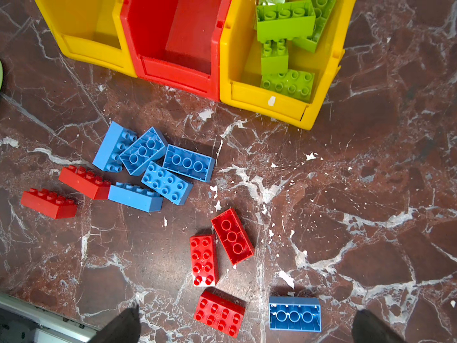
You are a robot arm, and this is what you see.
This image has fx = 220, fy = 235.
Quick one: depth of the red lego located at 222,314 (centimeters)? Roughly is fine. Depth: 29 centimeters.
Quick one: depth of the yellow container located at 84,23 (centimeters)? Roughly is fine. Depth: 32 centimeters.
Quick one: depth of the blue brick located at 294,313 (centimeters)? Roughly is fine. Depth: 28 centimeters.
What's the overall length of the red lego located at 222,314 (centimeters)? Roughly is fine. My estimate is 6 centimeters.
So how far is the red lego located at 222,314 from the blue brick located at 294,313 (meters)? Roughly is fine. 0.10 meters
